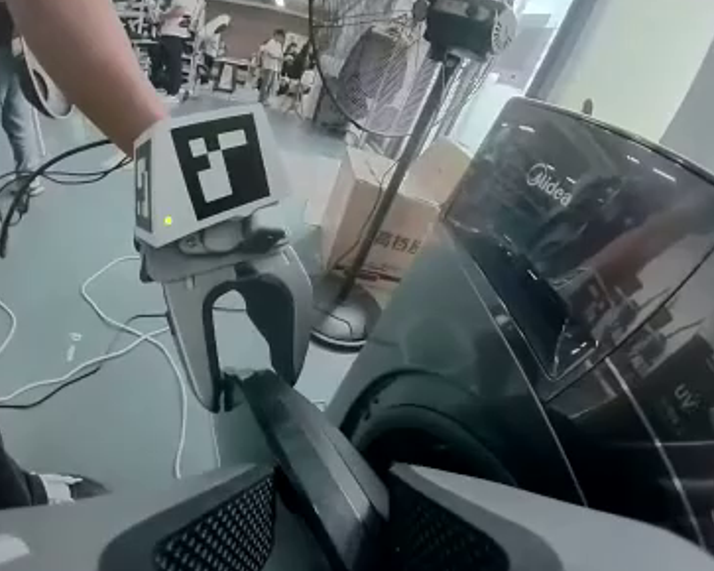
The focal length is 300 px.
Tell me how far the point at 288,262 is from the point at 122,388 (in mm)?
766

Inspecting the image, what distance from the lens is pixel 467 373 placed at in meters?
0.205

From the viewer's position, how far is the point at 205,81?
3.637 metres

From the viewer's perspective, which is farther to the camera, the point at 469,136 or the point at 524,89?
the point at 469,136

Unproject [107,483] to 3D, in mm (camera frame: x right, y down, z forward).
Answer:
(-566, 439, 448)

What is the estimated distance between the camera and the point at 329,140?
3.391 meters

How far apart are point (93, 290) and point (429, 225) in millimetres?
1317

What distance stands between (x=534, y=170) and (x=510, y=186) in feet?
0.072

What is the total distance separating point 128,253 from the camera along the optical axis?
3.298 ft

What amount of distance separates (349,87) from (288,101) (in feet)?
4.085

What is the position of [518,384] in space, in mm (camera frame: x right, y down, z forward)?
(97, 57, 161)

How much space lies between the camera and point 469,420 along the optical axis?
7.53 inches

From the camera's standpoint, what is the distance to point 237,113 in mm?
144

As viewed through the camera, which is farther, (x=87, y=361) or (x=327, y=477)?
(x=87, y=361)

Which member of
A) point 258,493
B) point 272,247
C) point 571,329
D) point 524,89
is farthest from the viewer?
point 524,89

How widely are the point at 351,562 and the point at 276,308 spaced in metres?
0.186

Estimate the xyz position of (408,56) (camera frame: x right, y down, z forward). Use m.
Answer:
(0.550, -2.333, 2.681)

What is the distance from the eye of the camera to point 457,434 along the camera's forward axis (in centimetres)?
20.1

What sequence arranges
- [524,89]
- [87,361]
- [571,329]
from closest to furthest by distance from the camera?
[571,329] → [87,361] → [524,89]

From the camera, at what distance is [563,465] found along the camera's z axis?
11.7cm

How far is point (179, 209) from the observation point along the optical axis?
135mm

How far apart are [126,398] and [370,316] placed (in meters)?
0.903
